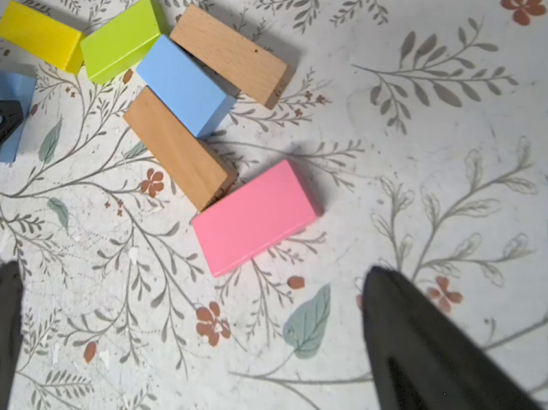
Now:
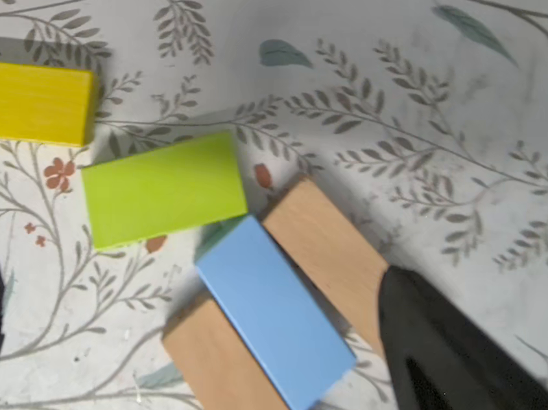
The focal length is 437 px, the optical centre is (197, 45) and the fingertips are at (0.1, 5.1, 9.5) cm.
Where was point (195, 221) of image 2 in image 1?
[135, 47]
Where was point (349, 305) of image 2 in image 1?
[233, 74]
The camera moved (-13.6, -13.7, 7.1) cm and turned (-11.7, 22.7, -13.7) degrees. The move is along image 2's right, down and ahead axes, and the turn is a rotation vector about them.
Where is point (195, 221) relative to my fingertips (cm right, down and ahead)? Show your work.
Match in image 1: (135, 47)
Lens distortion: small
Corrected for the turn = (135, 47) rotated by (11.7, -22.7, 13.7) degrees = (-53, -92)
Parallax in y = -92 - 221 = -313 px
Pixels from centre = -92 - 45 = -137 px
Depth = (focal length * move down - pixels from centre * move ahead) / parallax = (437 * (-13.7) - (-137) * 7.1) / (-313) = (-5986.9 - (-972.7)) / (-313) = -5014.2 / (-313) = 16.0 cm
Right of the camera ≈ -0.1 cm
Down from the camera ≈ 6.0 cm
Offset = (right, down, depth) - fingertips = (-0.1, 6.0, 16.0) - (0.1, 5.1, 9.5) = (-0.2, 0.9, 6.5) cm
Between the fingers? no
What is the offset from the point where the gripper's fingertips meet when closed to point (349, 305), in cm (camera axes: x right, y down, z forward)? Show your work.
Match in image 1: (233, 74)
Lens distortion: small
Corrected for the turn = (233, 74) rotated by (11.7, -22.7, 13.7) degrees = (59, -30)
Parallax in y = -30 - 305 = -335 px
Pixels from centre = -30 - 45 = -75 px
Depth = (focal length * move down - pixels from centre * move ahead) / parallax = (437 * (-13.7) - (-75) * 7.1) / (-335) = (-5986.9 - (-532.5)) / (-335) = -5454.4 / (-335) = 16.3 cm
Right of the camera ≈ 5.7 cm
Down from the camera ≈ 9.1 cm
Offset = (right, down, depth) - fingertips = (5.7, 9.1, 16.3) - (0.1, 5.1, 9.5) = (5.6, 4.0, 6.8) cm
Between the fingers? no
